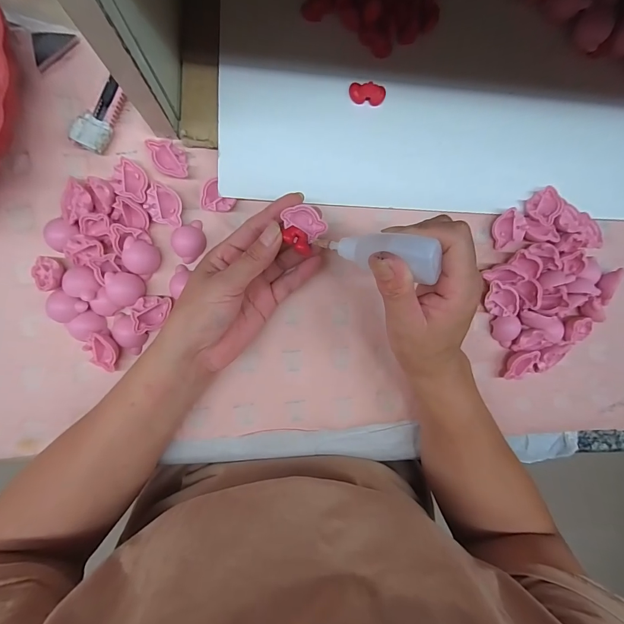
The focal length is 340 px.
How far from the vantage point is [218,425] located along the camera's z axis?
0.311 m

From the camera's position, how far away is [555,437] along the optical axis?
1.157 ft

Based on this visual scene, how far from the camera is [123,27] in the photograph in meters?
0.185

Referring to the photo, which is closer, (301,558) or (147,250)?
(301,558)

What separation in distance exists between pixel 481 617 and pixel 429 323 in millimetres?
162

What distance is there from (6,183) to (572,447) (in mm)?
578

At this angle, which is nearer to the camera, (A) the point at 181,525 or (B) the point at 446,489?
(A) the point at 181,525

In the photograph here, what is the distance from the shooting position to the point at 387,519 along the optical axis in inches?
9.41

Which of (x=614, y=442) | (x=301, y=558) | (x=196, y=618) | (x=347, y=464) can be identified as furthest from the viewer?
(x=614, y=442)

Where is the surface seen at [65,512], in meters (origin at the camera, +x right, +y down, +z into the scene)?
(-0.179, 0.146, 0.250)

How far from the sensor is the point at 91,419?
0.260m

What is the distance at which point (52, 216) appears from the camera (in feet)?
0.957

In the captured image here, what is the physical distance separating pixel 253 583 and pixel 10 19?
45.0 centimetres

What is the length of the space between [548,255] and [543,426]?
0.561 ft

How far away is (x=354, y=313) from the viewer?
32.0cm

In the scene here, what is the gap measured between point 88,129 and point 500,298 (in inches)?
15.42

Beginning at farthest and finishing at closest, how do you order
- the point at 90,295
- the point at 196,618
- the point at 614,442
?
the point at 614,442 > the point at 90,295 > the point at 196,618

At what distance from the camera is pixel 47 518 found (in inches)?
9.75

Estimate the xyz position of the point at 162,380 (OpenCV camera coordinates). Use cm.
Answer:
(-10.7, 5.0, 24.8)

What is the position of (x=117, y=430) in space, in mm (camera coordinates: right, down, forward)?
(-143, 87, 252)

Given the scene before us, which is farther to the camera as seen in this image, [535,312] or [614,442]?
[614,442]

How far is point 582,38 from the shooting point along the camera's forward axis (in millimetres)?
319

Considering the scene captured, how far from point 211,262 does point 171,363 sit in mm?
80
